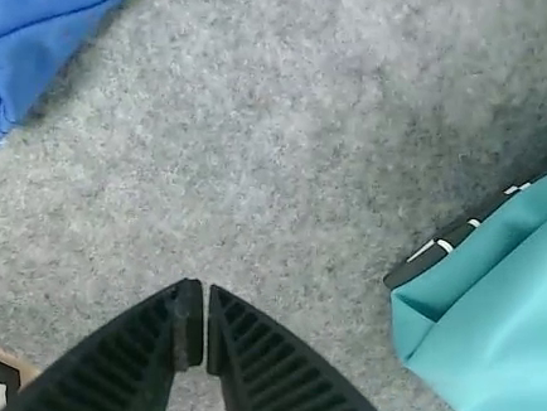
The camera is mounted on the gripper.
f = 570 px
Estimate depth: the spot at pixel (527, 78).
22.6 cm
So how far away from us is the teal shirt @ (532, 319) in this picture?
21.7 cm
What distance is the spot at pixel (6, 397) from the camera at?
23.9 cm
Tell me if the spot at pixel (531, 264) is beyond 50 cm from the camera. Write 1 for yes and 0 for no.
0
In this picture, how far from the camera is the spot at pixel (358, 343)?
25.5 cm
